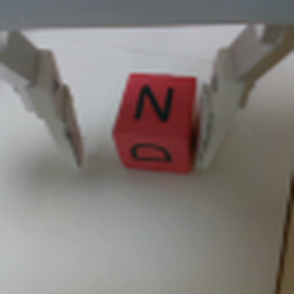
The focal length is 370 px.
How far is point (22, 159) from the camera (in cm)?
20.0
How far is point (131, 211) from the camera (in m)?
0.18
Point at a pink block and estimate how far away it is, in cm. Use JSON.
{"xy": [148, 120], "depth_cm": 16.0}
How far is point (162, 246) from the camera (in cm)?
16.6
